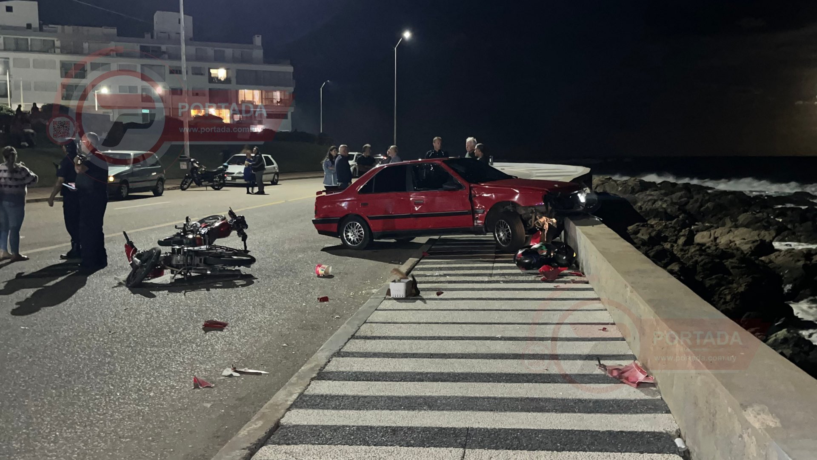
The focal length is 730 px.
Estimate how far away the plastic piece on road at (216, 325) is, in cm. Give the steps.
Endpoints: (202, 326), (228, 324)
Physical span ≈ 25.7 cm
Span in the image = √((228 - 202)² + (326 - 324)²) = 26 px
Depth = focal length · physical span / span in the image = 730 · 25.7 / 26 = 721.6 cm
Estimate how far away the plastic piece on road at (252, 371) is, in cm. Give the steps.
Endpoints: (231, 367), (268, 373)
Physical span ≈ 30.0 cm
Span in the image = √((268 - 231)² + (373 - 367)²) = 37 px
Depth = focal length · physical span / span in the image = 730 · 30.0 / 37 = 591.9 cm
